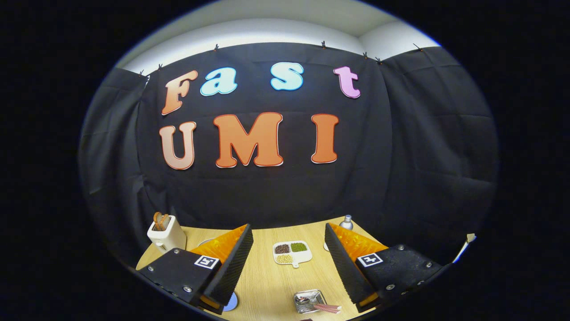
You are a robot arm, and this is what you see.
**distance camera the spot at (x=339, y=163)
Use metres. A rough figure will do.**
about 0.80 m

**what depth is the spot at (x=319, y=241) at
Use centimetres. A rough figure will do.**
about 59 cm

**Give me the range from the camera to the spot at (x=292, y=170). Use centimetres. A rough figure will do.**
about 78 cm

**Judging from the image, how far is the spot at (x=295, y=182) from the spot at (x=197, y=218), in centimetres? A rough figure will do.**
about 71 cm

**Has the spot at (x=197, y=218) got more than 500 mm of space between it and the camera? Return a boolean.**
true

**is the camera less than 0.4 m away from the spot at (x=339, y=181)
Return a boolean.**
false

